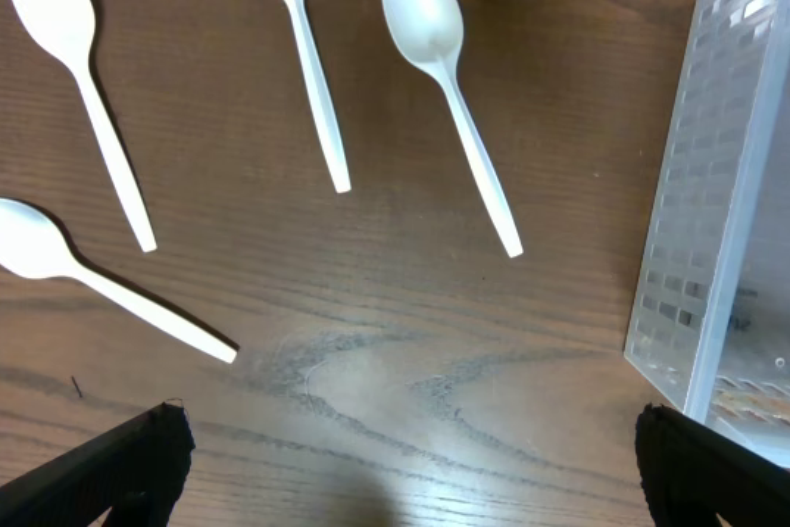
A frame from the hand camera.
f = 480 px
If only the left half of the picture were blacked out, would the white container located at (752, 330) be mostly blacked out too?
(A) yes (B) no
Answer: B
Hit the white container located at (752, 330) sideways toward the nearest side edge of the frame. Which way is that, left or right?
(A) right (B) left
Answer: A
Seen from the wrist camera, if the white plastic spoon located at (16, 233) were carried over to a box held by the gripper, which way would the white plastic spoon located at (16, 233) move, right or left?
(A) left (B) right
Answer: B
